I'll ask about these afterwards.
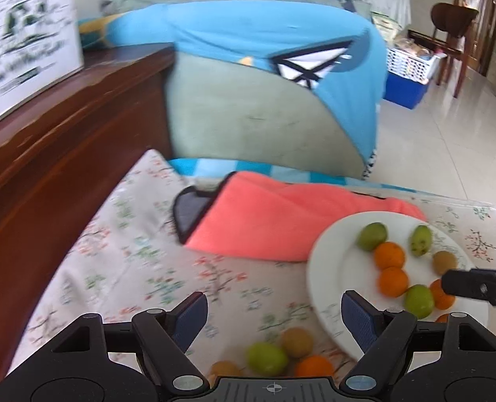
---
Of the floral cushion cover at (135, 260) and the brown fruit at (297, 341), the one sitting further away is the floral cushion cover.
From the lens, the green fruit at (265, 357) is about 20.2 centimeters away.
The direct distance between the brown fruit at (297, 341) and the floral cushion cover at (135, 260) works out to 19.6 centimeters.
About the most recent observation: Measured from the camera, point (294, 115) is 40.2 centimeters away.
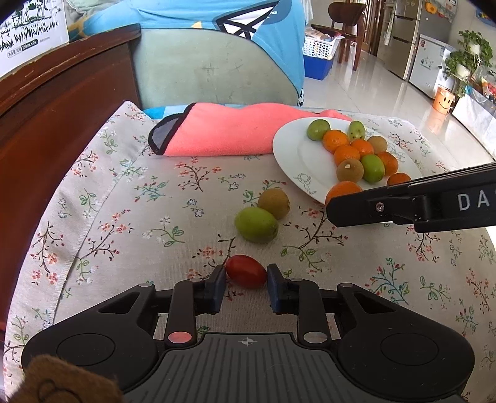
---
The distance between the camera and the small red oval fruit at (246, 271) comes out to 14.5 centimeters.
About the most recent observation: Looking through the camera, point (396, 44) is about 200.5 centimeters away.
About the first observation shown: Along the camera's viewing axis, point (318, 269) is 27.4 centimeters out.
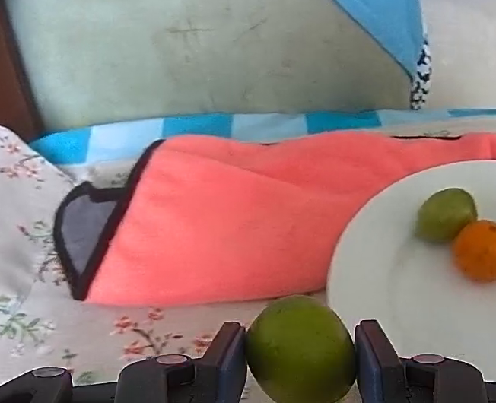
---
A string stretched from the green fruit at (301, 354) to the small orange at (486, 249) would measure 17.0 centimeters.
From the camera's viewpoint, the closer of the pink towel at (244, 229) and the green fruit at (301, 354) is the green fruit.
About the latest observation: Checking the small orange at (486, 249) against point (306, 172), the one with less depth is the small orange at (486, 249).
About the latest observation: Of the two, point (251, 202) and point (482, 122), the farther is point (482, 122).
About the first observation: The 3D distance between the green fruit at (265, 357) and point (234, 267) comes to 11.3 centimeters.
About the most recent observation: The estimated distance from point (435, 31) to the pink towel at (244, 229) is 107.3 centimeters.
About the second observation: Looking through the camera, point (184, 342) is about 5.7 centimeters away.
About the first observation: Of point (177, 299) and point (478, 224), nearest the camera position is point (177, 299).
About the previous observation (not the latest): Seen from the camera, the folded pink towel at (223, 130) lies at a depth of 27.1 centimeters.
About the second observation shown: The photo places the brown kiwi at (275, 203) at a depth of 19.6 centimeters.
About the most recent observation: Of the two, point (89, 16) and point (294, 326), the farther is point (89, 16).
